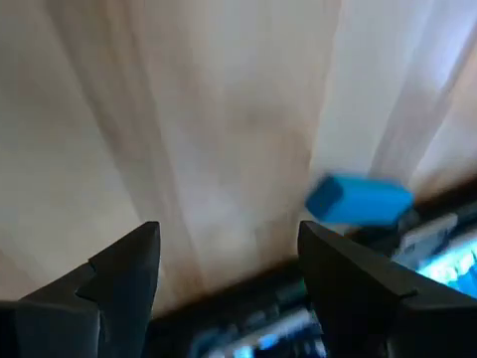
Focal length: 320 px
depth of the blue block
Measure in cm. Digits only. 17.2
Relative to the TCP, is the blue block off to the right? yep
